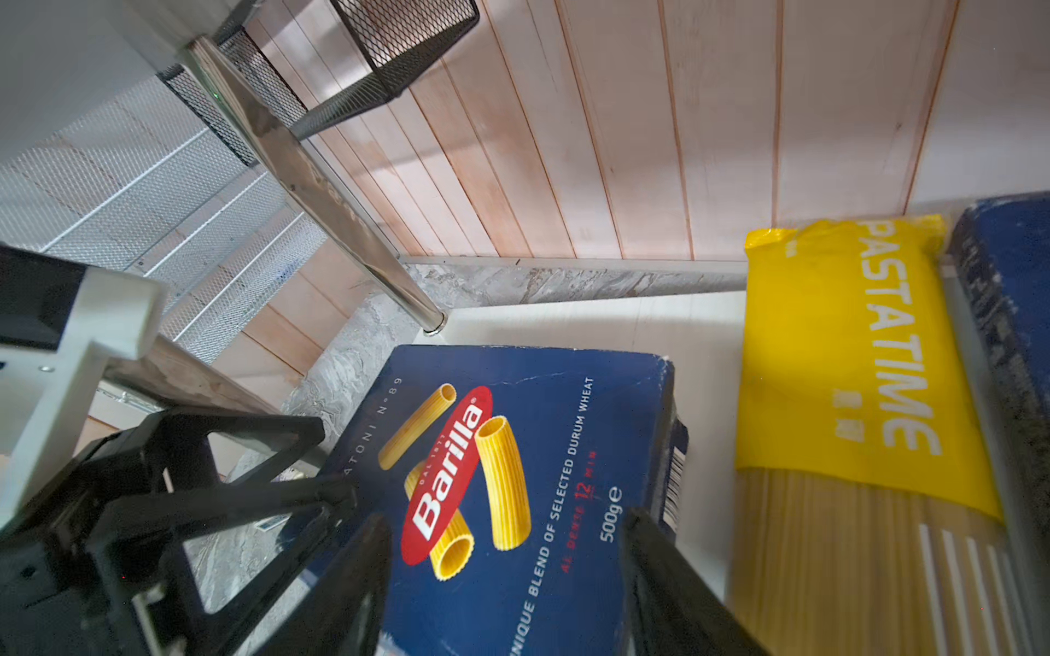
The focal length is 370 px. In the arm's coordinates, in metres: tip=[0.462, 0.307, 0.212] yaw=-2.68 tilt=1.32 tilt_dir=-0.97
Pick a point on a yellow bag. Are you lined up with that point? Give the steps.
Yellow bag: at (841, 351)
Where the gripper would land if it went straight down: (571, 584)
Gap right in the image ≈ 0.131 m
Gap up in the image ≈ 0.080 m
Image right, in the arm's axes = (cos(yaw), sin(yaw)) = (cos(-2.68), sin(-2.68)) = (-0.895, -0.445)
Image up, in the arm's axes = (-sin(yaw), cos(yaw)) = (0.445, -0.895)
Move = gap right × image right + gap up × image up = 0.131 × (-0.895, -0.445) + 0.080 × (0.445, -0.895) = (-0.082, -0.130) m
Target = tip + move = (0.462, 0.307) + (-0.082, -0.130) = (0.380, 0.177) m
Distance to move = √((-0.082)² + (-0.130)²) = 0.154 m
Lined up (within 0.02 m)? 0.154 ≥ 0.02, so no
